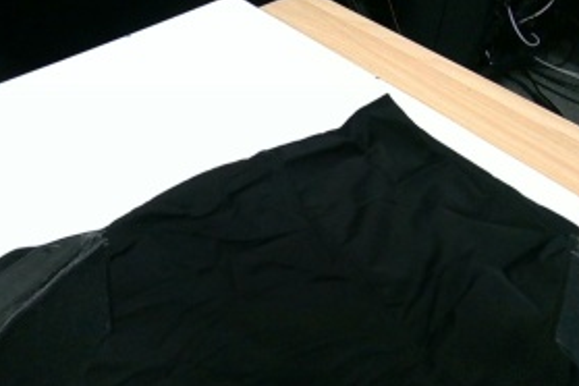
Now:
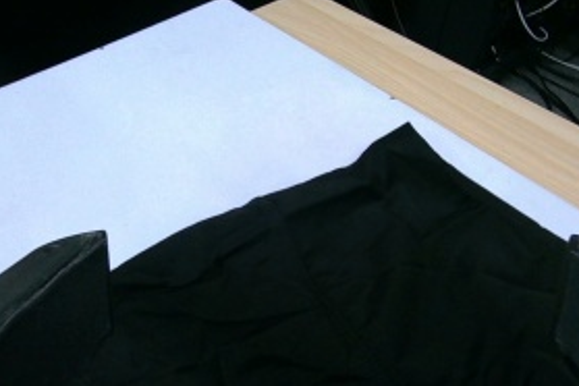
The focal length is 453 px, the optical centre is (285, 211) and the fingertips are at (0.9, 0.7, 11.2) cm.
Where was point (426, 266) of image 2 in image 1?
[397, 202]
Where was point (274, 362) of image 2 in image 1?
[275, 266]
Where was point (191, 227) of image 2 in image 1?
[209, 171]
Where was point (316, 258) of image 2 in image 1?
[309, 195]
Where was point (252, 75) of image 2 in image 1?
[257, 59]
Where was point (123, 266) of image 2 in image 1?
[153, 200]
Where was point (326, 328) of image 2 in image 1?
[316, 244]
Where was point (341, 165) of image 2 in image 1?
[332, 128]
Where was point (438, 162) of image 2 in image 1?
[410, 125]
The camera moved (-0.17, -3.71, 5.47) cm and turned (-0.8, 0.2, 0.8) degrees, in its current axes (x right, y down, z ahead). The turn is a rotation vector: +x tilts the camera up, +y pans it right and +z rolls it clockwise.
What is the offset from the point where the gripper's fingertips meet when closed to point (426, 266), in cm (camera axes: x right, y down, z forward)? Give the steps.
In image 1: (397, 202)
Lens distortion: small
With the camera's turn undone = (397, 202) rotated by (0.8, -0.2, -0.8) degrees = (395, 194)
Disparity in y = 194 - 266 = -72 px
Pixels from centre = 194 - 211 = -17 px
Depth = (focal length · move down - pixels from centre · move ahead) / disparity = (453 · (-3.71) - (-17) · 5.47) / (-72) = (-1680.63 - (-92.99)) / (-72) = -1587.64 / (-72) = 22.1 cm
Right of the camera = (x - centre x) · depth / focal length = (426 - 285) · 22.1 / 453 = 6.9 cm
Down from the camera = (y - centre y) · depth / focal length = (266 - 211) · 22.1 / 453 = 2.7 cm
From the fingertips = (right, down, depth) - fingertips = (6.9, 2.7, 22.1) - (0.9, 0.7, 11.2) = (6.0, 2.0, 10.9) cm
Between the fingers? no
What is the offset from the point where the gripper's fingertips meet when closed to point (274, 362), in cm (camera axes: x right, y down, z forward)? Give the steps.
In image 1: (275, 266)
Lens distortion: small
With the camera's turn undone = (275, 266) rotated by (0.8, -0.2, -0.8) degrees = (274, 260)
Disparity in y = 260 - 362 = -102 px
Pixels from centre = 260 - 211 = 49 px
Depth = (focal length · move down - pixels from centre · move ahead) / disparity = (453 · (-3.71) - 49 · 5.47) / (-102) = (-1680.63 - 268.03) / (-102) = -1948.66 / (-102) = 19.1 cm
Right of the camera = (x - centre x) · depth / focal length = (274 - 285) · 19.1 / 453 = -0.5 cm
Down from the camera = (y - centre y) · depth / focal length = (362 - 211) · 19.1 / 453 = 6.4 cm
From the fingertips = (right, down, depth) - fingertips = (-0.5, 6.4, 19.1) - (0.9, 0.7, 11.2) = (-1.4, 5.7, 7.9) cm
Between the fingers? no
